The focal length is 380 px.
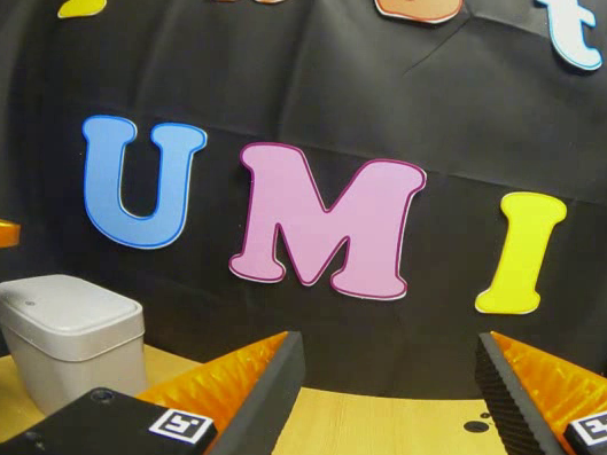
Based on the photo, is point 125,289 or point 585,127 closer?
point 585,127

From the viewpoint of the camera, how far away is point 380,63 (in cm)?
65.0

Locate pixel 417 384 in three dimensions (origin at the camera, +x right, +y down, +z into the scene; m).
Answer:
(0.238, 0.422, 0.752)

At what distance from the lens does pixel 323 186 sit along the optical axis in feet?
2.265

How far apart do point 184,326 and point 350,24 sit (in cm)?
84.0

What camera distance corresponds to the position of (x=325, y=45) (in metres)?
0.654

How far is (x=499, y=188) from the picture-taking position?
635 mm

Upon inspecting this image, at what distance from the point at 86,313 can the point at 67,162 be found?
508 millimetres

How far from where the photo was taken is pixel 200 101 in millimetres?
710

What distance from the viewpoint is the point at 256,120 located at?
0.697 metres

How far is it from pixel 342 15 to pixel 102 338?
0.790 meters

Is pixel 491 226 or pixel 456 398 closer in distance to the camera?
pixel 491 226

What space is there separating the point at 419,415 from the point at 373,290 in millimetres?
364

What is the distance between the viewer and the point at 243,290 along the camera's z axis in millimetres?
760

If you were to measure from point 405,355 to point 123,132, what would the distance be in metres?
0.818

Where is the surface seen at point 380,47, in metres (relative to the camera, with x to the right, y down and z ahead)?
(0.143, -0.412, 0.648)

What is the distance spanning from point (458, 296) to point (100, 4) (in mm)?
1190

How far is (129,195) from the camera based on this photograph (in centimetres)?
74.6

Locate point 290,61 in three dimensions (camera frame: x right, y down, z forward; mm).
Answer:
(-38, -374, 671)

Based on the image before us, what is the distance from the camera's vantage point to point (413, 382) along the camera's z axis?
752 mm
